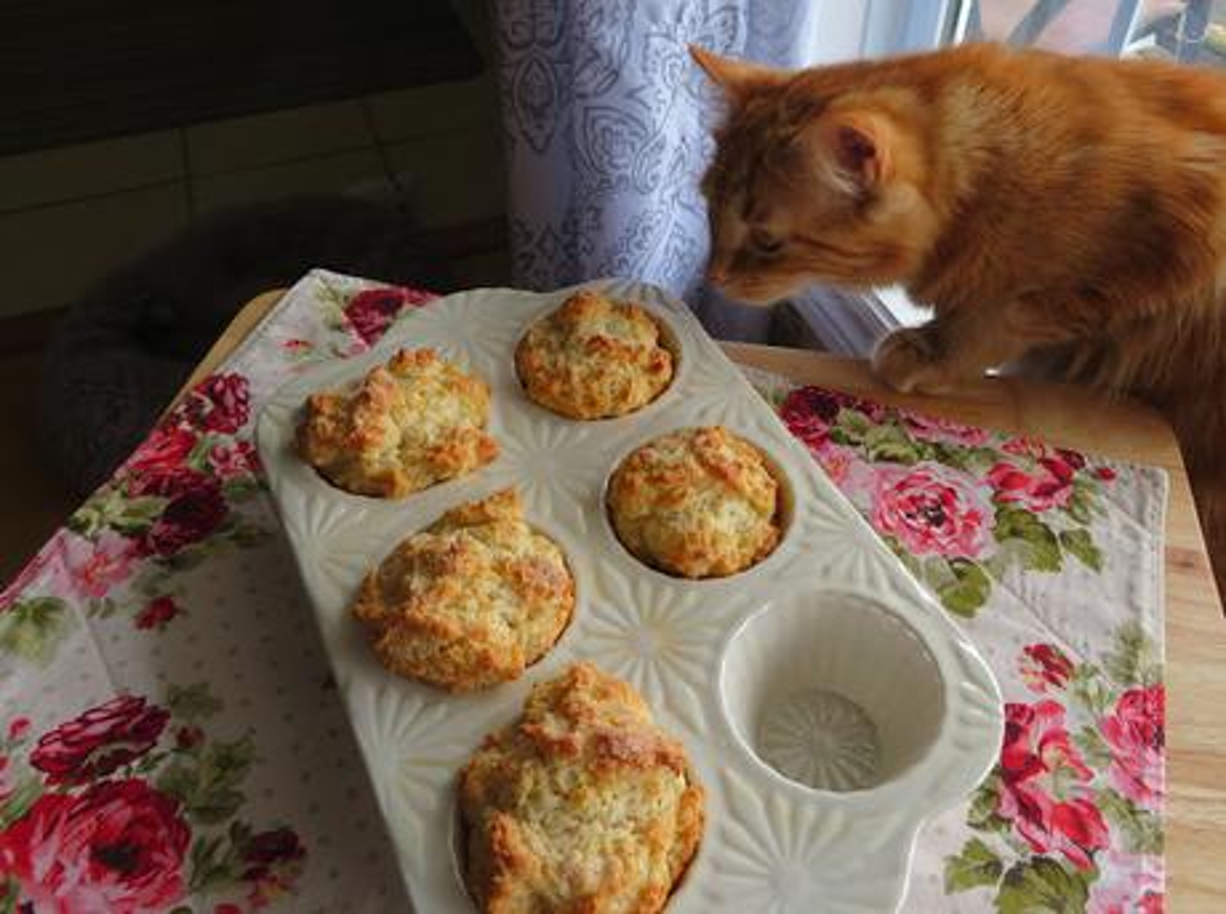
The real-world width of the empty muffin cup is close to 7.8 cm.
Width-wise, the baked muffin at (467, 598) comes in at 6.9 cm.
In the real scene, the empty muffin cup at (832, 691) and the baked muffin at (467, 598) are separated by 13.7 cm, point to point.
